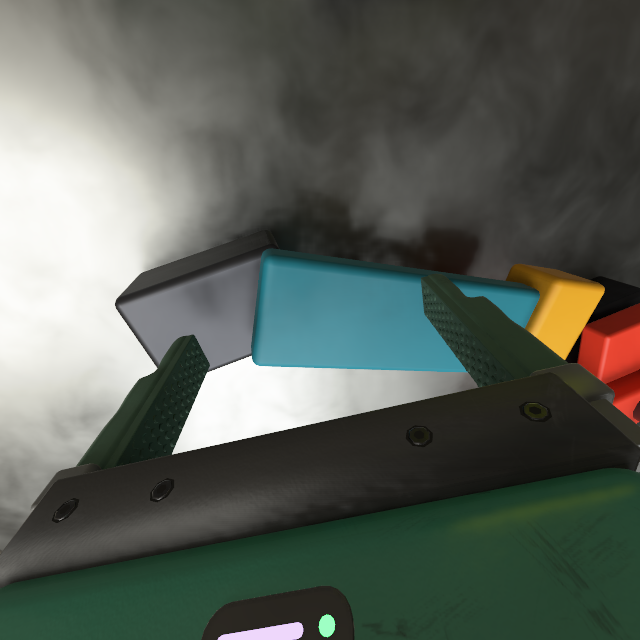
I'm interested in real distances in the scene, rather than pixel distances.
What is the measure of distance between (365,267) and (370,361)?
58mm

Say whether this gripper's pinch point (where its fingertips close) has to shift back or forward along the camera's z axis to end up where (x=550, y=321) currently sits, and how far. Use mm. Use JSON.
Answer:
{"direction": "forward", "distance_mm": 46}

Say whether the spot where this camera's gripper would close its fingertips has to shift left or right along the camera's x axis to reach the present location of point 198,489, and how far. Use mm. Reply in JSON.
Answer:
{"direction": "left", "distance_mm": 18}

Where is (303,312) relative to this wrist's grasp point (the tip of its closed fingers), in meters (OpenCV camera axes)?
(-0.003, -0.006, 0.011)

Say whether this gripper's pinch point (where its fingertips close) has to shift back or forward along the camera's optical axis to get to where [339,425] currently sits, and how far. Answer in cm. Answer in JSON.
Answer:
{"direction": "back", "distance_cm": 8.9}

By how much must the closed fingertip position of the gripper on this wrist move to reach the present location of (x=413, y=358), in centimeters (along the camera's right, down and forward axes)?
(6.4, 2.2, 4.2)

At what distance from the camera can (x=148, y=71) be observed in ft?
0.56

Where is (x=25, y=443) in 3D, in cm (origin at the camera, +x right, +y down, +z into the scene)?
(-23.6, 9.9, 24.9)

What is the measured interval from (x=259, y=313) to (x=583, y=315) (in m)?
0.21

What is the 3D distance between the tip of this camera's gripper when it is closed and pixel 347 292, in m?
0.03

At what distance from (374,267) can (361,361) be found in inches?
2.23

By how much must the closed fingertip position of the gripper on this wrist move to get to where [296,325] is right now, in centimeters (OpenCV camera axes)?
(-0.7, 0.1, 1.3)

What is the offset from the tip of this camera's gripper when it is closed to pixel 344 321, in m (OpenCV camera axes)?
(0.019, -0.001, 0.019)

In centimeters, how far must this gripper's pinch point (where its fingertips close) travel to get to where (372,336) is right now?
4.6

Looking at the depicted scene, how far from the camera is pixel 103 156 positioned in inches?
7.18

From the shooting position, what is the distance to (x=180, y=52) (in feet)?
0.56

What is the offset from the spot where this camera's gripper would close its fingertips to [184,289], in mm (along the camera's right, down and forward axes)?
(-70, -19, 19)

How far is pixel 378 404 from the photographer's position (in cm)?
32.1

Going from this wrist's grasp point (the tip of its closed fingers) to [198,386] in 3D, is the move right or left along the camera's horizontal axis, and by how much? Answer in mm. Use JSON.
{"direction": "left", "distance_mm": 51}

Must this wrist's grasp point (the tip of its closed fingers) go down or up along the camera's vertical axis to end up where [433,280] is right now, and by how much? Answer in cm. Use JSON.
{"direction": "up", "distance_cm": 1.9}
